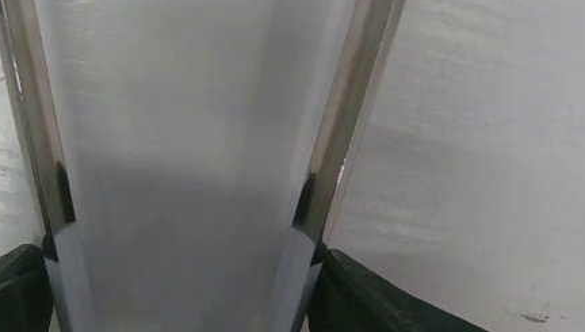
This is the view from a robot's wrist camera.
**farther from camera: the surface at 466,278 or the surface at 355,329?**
The surface at 466,278 is deeper.

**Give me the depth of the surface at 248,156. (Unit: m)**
0.146m, roughly.

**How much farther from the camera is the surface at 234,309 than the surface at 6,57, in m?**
The gap is 0.029m.

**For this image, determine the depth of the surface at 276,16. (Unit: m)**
0.138m or so.

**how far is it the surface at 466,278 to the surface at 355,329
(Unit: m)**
Roughly 0.065m.

